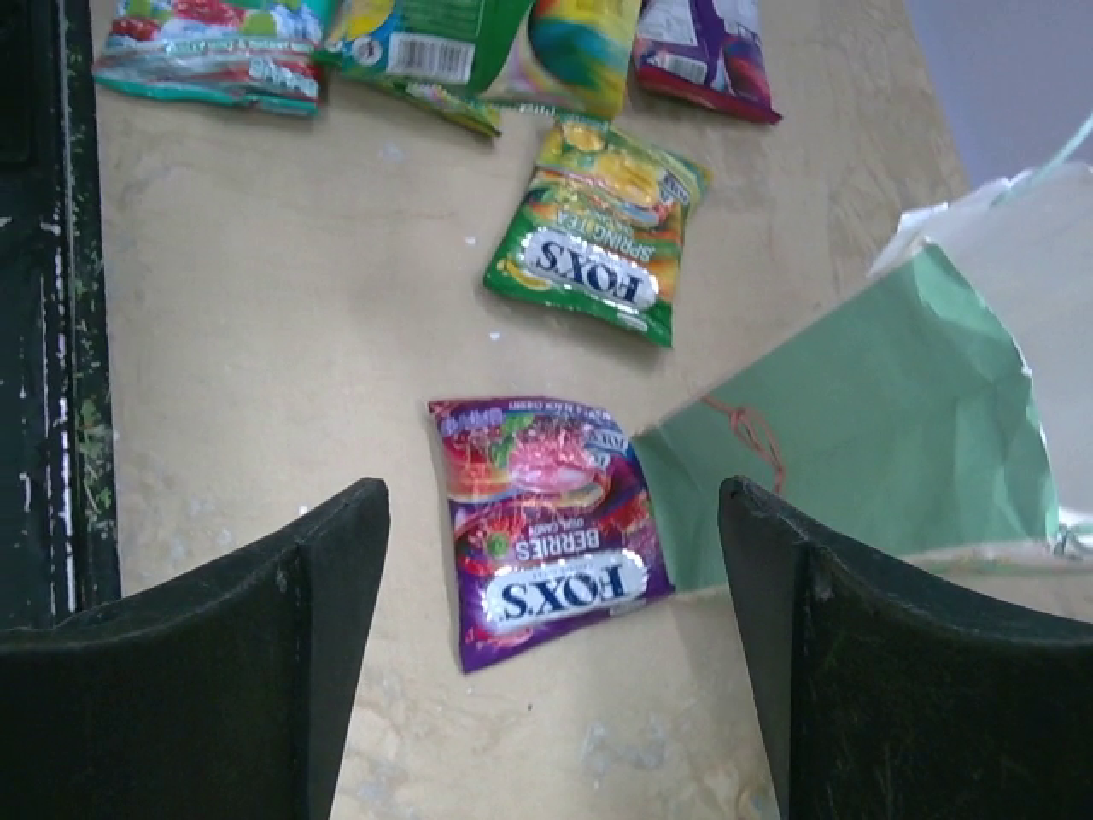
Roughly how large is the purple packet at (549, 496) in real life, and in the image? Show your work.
Real size ≈ 14.3 cm
Edge pixels: (536, 396), (567, 632)
Size in the image = √((567 - 536)² + (632 - 396)²) = 238 px
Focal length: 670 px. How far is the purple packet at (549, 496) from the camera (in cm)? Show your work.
Distance from the camera = focal length × real size / size in the image = 670 × 14.3 / 238 = 40.3 cm
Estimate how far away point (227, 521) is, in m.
0.382
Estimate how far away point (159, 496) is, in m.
0.376
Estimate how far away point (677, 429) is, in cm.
38.7
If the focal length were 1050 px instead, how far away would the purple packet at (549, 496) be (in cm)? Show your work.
Distance from the camera = focal length × real size / size in the image = 1050 × 14.3 / 238 = 63.1 cm
